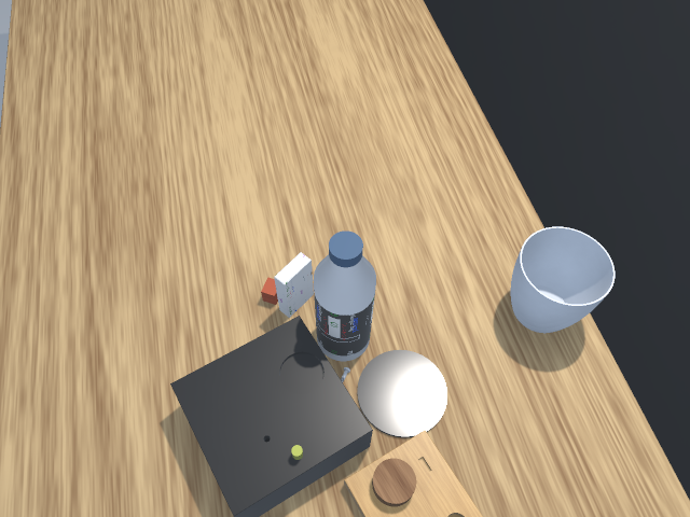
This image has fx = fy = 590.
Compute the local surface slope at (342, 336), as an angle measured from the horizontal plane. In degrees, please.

90 degrees

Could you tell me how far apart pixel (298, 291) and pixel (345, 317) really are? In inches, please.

4.2 in

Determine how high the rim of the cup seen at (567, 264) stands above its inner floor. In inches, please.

3.7 in

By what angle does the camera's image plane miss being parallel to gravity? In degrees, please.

57 degrees

